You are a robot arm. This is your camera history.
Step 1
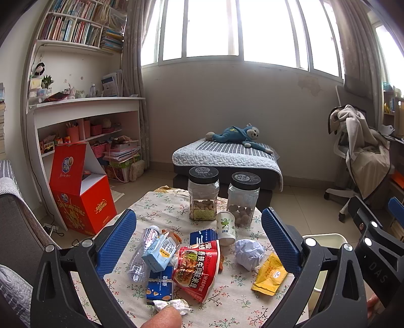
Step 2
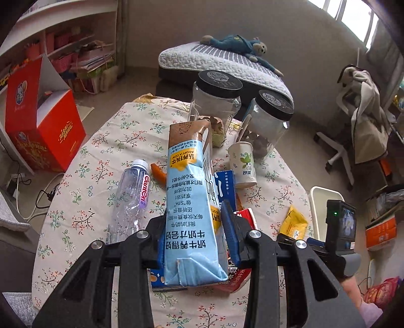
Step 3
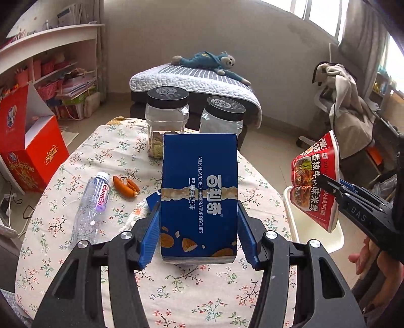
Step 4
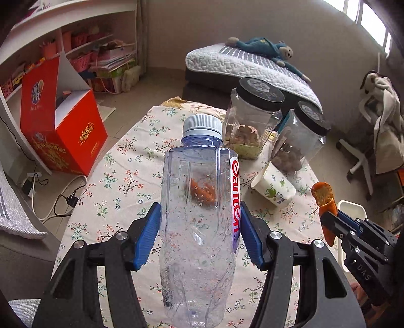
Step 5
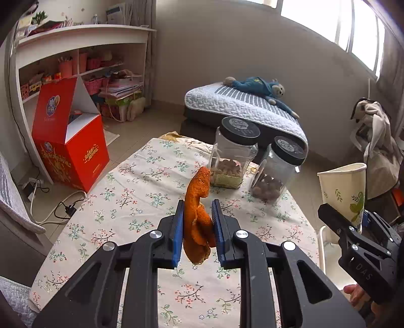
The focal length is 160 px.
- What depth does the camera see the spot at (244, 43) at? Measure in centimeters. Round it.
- 81 cm
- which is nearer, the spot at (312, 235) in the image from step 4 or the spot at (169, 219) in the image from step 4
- the spot at (169, 219) in the image from step 4
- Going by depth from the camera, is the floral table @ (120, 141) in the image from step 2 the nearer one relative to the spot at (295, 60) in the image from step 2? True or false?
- true
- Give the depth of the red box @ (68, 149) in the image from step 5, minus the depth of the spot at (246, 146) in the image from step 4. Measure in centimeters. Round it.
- 10 cm
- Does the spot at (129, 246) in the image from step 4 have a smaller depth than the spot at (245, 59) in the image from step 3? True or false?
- true
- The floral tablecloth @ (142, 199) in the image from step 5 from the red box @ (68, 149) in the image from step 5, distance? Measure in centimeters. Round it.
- 39 cm
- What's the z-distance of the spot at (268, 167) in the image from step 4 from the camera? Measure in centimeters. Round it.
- 27 cm
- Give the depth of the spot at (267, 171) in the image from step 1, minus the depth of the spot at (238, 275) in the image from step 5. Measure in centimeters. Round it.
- 43 cm
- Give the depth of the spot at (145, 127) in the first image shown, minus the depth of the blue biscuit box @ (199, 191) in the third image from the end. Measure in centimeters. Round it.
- 131 cm
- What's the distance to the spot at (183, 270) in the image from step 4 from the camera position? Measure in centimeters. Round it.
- 8 cm
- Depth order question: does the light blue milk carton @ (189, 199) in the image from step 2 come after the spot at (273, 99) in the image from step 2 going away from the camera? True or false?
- false
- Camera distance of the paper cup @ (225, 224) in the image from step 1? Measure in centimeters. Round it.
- 40 cm
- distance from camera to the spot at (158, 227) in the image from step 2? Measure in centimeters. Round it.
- 9 cm
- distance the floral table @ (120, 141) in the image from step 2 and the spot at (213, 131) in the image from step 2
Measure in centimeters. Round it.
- 22 cm
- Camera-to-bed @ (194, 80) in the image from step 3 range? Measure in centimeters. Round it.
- 56 cm
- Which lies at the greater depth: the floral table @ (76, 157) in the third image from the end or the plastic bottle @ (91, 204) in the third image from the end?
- the floral table
